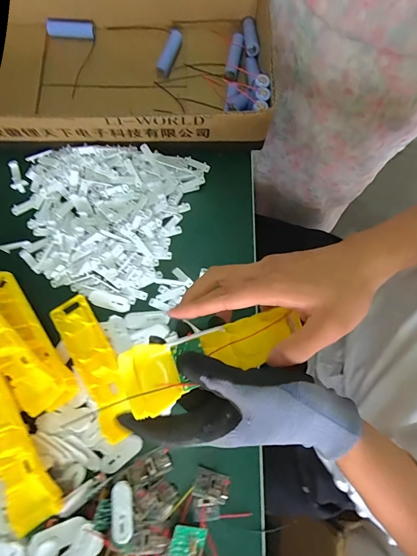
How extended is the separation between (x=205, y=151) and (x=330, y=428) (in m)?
0.355

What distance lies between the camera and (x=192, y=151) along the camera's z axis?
44.8cm

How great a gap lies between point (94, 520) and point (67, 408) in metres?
0.110

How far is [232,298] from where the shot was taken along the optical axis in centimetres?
26.0

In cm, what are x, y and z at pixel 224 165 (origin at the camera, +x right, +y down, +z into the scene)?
(2.2, -15.2, 46.0)

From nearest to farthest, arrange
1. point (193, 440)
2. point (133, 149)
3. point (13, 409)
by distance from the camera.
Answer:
point (193, 440) → point (13, 409) → point (133, 149)

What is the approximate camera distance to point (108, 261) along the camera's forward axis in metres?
0.410

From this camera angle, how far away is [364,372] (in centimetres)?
40.7

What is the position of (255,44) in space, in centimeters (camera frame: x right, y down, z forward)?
(6.2, -30.8, 45.0)

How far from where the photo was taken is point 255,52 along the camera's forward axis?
453 mm

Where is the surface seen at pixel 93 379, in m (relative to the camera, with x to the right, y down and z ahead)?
(-0.124, 0.109, 0.368)

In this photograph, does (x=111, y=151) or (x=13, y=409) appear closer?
(x=13, y=409)

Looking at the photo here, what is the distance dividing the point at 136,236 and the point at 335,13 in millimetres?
325

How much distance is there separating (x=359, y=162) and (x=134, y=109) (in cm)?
34.4

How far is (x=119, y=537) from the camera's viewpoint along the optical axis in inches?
12.76

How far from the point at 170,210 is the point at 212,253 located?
0.249 feet

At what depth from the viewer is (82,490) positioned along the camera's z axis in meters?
0.341

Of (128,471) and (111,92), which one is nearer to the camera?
(128,471)

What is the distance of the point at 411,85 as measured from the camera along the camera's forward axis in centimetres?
40.4

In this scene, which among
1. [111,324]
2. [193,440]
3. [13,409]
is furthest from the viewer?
[111,324]

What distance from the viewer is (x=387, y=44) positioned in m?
0.367

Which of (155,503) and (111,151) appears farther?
(111,151)

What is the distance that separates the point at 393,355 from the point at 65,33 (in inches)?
22.97
